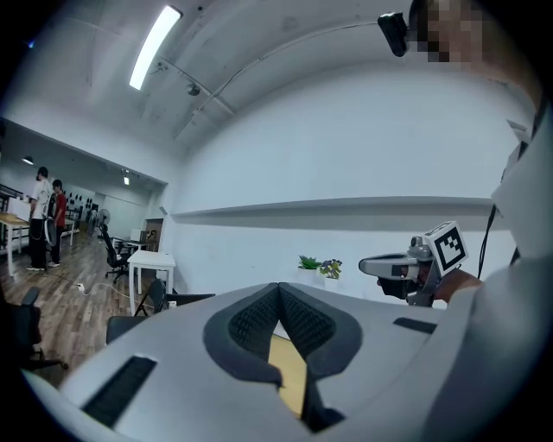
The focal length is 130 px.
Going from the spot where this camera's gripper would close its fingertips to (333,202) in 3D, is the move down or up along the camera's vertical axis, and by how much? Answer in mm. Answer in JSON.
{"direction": "up", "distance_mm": 165}

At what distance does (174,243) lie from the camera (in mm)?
2087

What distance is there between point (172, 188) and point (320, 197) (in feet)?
9.353

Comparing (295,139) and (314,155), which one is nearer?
(314,155)

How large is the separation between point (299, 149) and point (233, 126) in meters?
1.263

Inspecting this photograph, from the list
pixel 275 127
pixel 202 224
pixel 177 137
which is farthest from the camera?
pixel 177 137

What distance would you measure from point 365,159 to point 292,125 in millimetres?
697

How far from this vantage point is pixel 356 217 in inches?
30.06

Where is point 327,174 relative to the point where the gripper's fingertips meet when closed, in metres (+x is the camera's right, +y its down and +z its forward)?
(0.301, -0.334, 0.633)

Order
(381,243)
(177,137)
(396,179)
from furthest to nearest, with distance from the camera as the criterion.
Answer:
1. (177,137)
2. (381,243)
3. (396,179)

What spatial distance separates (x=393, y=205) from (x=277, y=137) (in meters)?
1.036

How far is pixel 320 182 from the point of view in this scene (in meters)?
0.758

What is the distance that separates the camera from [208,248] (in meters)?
1.457

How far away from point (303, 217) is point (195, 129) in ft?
8.653

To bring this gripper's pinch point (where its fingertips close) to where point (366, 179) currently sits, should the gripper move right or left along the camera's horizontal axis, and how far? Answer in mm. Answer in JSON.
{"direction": "right", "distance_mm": 485}

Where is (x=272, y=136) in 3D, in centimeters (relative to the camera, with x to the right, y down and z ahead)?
(-4.3, -76.7, 107.0)

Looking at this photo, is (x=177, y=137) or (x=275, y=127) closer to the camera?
(x=275, y=127)

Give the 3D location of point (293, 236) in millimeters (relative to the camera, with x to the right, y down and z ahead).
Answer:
(119, 122, 955)

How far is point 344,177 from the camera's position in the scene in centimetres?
68.8

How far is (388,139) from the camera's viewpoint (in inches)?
22.63

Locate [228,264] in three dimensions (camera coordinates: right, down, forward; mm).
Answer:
(-491, 445, 1230)

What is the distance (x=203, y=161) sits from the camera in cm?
174.4

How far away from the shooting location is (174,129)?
196.6 cm

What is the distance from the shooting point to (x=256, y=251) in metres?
1.094

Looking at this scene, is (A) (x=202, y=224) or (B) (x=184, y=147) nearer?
(A) (x=202, y=224)

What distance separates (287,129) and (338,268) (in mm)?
1145

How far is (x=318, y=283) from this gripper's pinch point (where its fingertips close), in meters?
0.647
